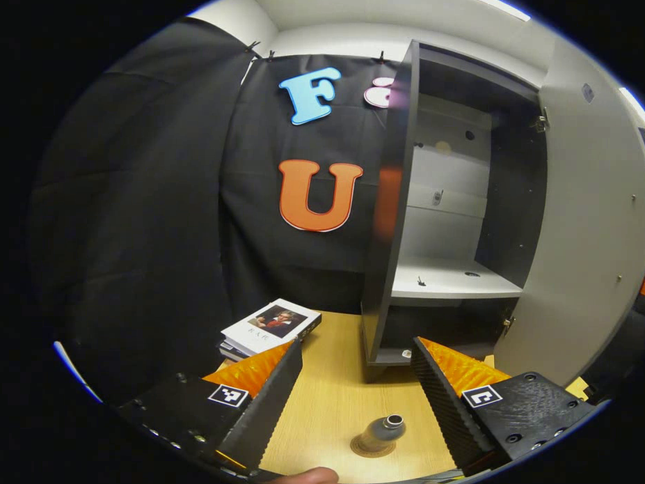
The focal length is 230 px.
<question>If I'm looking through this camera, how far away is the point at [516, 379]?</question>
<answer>approx. 52mm</answer>
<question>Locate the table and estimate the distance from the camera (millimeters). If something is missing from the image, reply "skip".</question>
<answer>[330, 404], 381mm</answer>
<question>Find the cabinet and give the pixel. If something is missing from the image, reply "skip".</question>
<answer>[400, 223]</answer>
